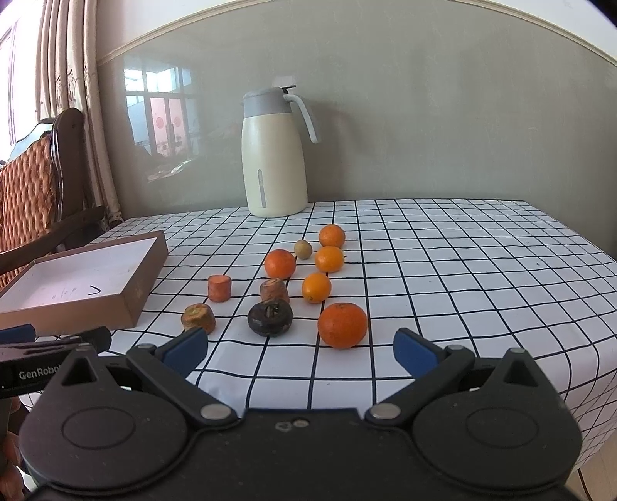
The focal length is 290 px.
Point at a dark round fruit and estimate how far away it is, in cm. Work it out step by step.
Position in the image: (270, 317)
Opposite edges: (248, 325), (292, 311)
Size in pixels = √((292 - 248)² + (325 - 311)²) = 46 px
Real size ≈ 4.3 cm
Depth = focal length × real size / size in pixels = 290 × 4.3 / 46 = 27.1 cm
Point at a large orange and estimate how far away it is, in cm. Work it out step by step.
Position in the image: (343, 322)
Opposite edges: (317, 325), (367, 325)
Size in pixels = 367 - 317 = 50 px
Real size ≈ 4.2 cm
Depth = focal length × real size / size in pixels = 290 × 4.2 / 50 = 24.4 cm
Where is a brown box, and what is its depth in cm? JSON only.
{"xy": [93, 286], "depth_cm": 38.2}
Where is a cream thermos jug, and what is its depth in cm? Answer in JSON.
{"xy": [273, 159], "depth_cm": 54.6}
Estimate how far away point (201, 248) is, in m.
0.483
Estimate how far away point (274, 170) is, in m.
0.554
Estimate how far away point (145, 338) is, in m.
0.268
